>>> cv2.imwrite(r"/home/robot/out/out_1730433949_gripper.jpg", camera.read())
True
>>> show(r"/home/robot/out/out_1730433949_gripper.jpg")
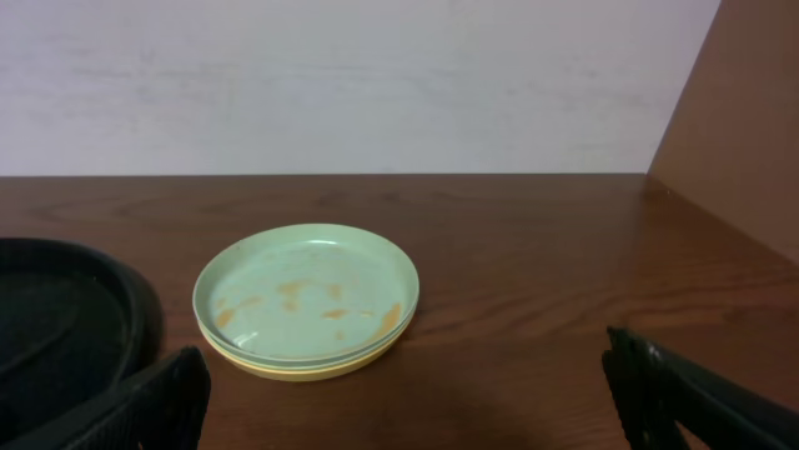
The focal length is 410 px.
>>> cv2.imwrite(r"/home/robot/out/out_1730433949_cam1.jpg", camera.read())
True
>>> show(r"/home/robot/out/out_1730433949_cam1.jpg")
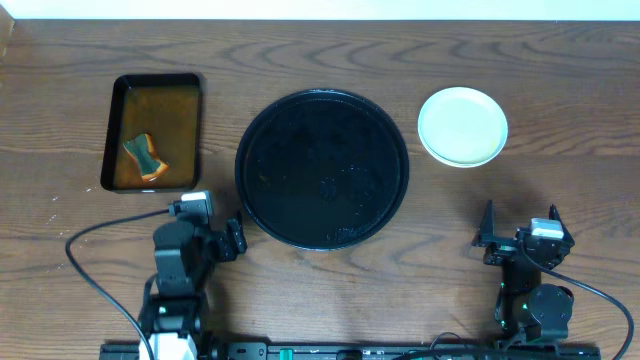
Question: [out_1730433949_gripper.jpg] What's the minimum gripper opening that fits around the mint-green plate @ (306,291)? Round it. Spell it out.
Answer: Eighteen centimetres.

